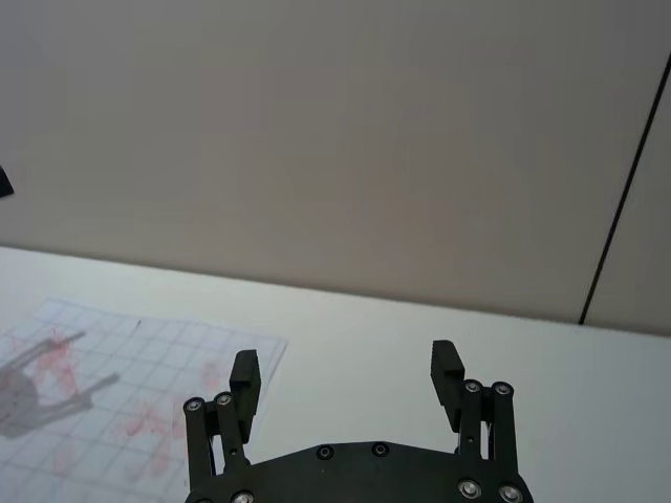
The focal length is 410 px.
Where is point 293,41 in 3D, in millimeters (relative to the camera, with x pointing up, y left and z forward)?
(185, 39, 361)

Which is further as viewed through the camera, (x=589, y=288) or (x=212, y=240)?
(x=212, y=240)

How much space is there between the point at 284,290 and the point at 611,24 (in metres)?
0.386

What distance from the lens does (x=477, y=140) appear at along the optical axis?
372 millimetres

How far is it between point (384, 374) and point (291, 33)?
316mm

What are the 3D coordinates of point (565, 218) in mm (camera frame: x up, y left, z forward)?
(32, -217, 390)

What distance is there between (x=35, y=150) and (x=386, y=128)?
15.92 inches

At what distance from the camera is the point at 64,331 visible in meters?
0.418

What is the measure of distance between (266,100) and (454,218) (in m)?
0.217

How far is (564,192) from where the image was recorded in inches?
14.88

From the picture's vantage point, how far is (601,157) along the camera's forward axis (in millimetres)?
356

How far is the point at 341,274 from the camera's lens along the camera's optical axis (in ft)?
1.556

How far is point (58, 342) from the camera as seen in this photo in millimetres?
406

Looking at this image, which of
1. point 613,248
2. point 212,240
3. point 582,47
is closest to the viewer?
point 582,47

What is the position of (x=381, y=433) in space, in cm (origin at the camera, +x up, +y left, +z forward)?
(-14.6, -3.5, 32.9)

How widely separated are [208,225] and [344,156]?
183 millimetres

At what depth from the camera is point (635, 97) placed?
0.329 m

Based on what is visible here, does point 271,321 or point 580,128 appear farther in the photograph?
point 271,321

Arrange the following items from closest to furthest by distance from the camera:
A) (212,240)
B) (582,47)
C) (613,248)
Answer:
(582,47), (613,248), (212,240)

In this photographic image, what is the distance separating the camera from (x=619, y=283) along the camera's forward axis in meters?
0.411

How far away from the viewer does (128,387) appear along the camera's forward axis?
0.363m

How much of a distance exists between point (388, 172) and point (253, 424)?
259 millimetres

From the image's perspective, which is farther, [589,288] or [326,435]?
[589,288]
